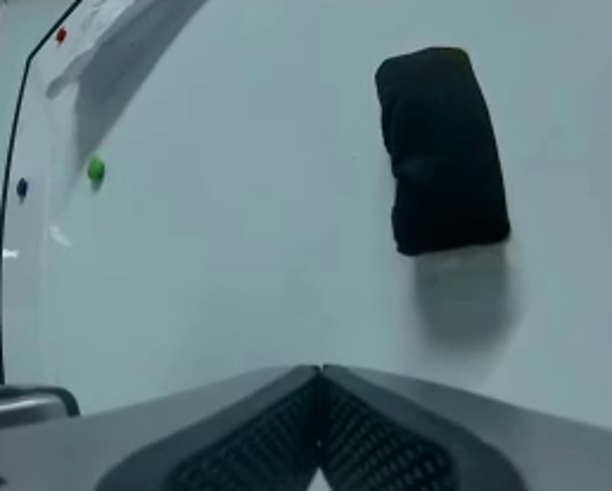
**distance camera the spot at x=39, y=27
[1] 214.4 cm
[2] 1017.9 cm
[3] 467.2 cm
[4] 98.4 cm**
[4] 98.4 cm

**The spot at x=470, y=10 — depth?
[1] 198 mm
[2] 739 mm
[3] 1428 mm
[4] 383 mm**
[1] 198 mm

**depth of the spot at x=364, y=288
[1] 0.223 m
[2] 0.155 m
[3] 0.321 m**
[1] 0.223 m

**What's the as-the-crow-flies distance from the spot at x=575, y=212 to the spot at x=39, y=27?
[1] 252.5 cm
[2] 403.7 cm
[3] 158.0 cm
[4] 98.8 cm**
[3] 158.0 cm

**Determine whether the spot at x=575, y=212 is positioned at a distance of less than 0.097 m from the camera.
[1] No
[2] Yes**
[1] No

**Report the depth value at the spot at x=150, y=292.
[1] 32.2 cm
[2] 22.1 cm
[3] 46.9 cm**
[1] 32.2 cm

